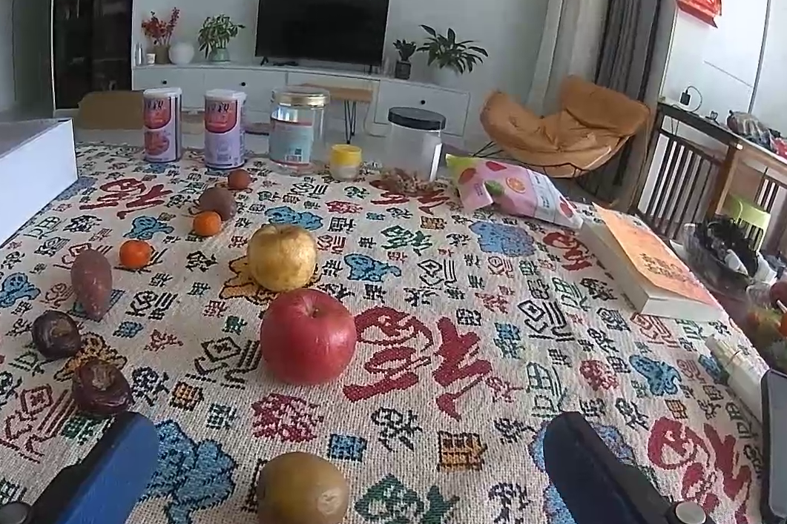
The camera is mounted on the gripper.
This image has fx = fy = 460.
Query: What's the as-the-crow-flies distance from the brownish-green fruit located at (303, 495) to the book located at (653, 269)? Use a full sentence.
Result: Going straight from the brownish-green fruit to the book covers 48.9 centimetres.
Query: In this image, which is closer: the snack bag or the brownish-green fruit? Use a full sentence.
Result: The snack bag and the brownish-green fruit differ in depth, and the closer of them is the brownish-green fruit.
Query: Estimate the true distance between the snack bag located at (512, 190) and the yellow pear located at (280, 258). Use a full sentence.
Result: The direct distance between the snack bag and the yellow pear works out to 38.0 centimetres.
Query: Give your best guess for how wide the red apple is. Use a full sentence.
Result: To fit around the red apple, the fingers should spread 6.4 centimetres.
